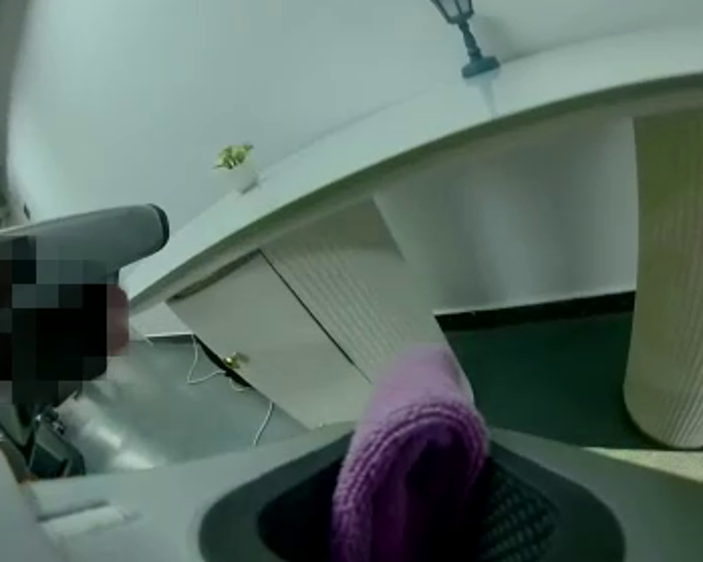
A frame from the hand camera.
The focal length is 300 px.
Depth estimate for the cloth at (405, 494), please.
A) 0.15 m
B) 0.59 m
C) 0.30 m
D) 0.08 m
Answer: D
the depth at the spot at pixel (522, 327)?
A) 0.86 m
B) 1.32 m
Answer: A
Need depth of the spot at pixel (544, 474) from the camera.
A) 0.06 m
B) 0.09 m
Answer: A
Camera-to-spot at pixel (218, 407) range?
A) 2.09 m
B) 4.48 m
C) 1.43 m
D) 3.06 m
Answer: C
